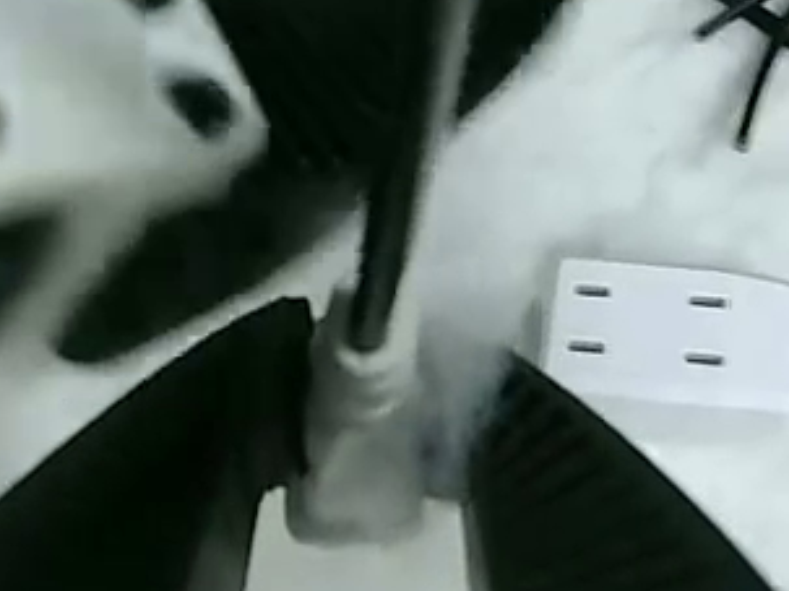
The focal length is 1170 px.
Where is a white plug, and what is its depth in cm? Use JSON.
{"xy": [641, 337], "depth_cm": 23.5}
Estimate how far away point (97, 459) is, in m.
0.105
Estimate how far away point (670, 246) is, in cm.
25.0
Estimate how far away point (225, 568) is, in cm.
10.6
